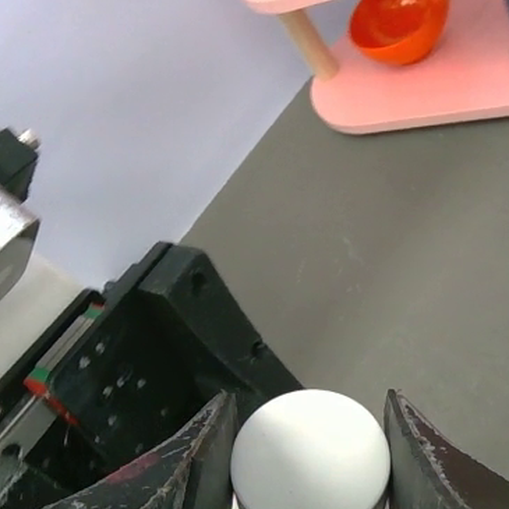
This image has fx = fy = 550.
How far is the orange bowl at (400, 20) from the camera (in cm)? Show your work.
Actual span ≈ 10.4 cm
Edges: (349, 29), (444, 29)
Span in the image = 444 - 349 = 95 px
Depth = focal length · actual span / span in the image = 550 · 10.4 / 95 = 60.2 cm
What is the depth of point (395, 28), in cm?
59.1
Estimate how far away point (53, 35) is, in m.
0.566
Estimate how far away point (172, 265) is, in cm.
16.7
